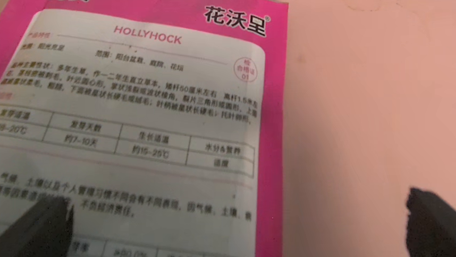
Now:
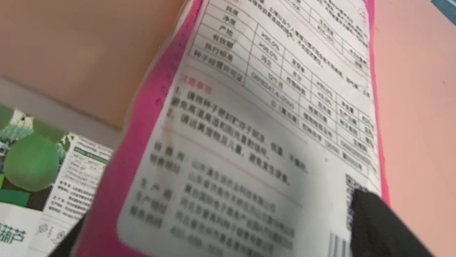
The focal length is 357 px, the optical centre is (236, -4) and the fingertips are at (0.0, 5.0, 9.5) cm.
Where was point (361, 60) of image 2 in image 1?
[229, 152]
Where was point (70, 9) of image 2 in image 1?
out of view
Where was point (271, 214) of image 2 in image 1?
out of view
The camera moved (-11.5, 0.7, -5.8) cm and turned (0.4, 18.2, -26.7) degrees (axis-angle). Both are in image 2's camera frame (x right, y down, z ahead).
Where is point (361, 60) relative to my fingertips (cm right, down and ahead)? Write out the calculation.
Same point in image 1: (229, 152)
Lens distortion: small
With the camera's turn undone = (229, 152) rotated by (-0.4, -18.2, 26.7) degrees = (35, 120)
Shift in x = 35 − 361 = -326 px
Pixels from centre = 35 − 236 = -201 px
Depth = (focal length × move right − pixels from centre × move ahead) ÷ shift = (357 × (-11.5) − (-201) × (-5.8)) ÷ (-326) = (-4105.5 − 1165.8) ÷ (-326) = -5271.3 ÷ (-326) = 16.2 cm
Right of the camera ≈ 5.7 cm
Down from the camera ≈ 2.7 cm
From the fingertips = (right, down, depth) − fingertips = (5.7, 2.7, 16.2) − (0.0, 5.0, 9.5) = (5.7, -2.3, 6.7) cm
Between the fingers? no
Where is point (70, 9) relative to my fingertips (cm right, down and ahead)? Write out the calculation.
Same point in image 1: out of view, so can't triangulate
Depth by eye ≈ 8.9 cm
Right of the camera = (x − centre x) × depth ÷ focal length = (70 − 236) × 8.9 ÷ 357 = -4.1 cm
Down from the camera = (y − centre y) × depth ÷ focal length = (9 − (-4)) × 8.9 ÷ 357 = 0.3 cm
From the fingertips = (right, down, depth) − fingertips = (-4.1, 0.3, 8.9) − (0.0, 5.0, 9.5) = (-4.1, -4.7, -0.6) cm
Between the fingers? no
